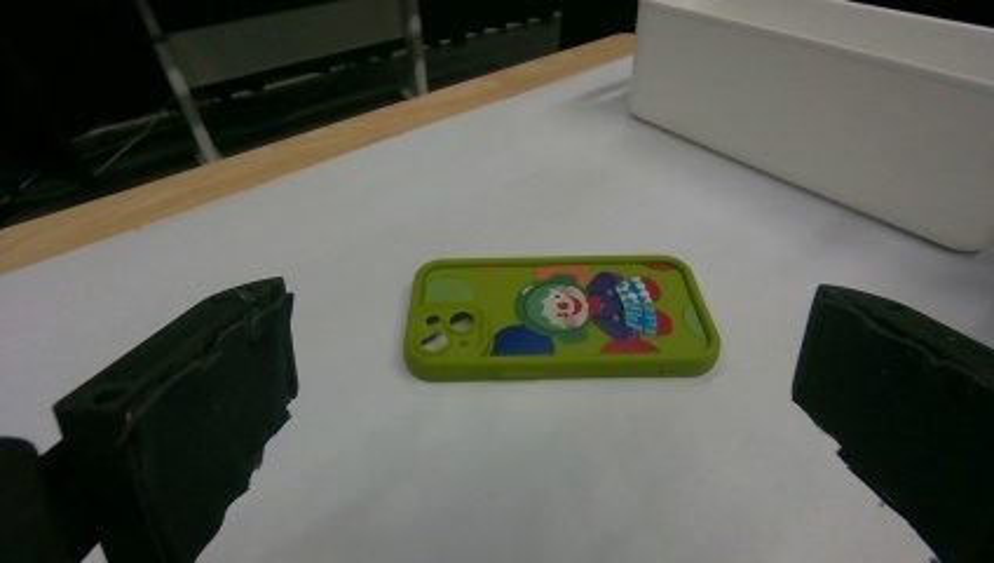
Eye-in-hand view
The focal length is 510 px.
The estimated length of the phone case at (582, 315) is 14.8 centimeters.
The distance from the camera to the phone case at (582, 315) is 25.2 centimeters.
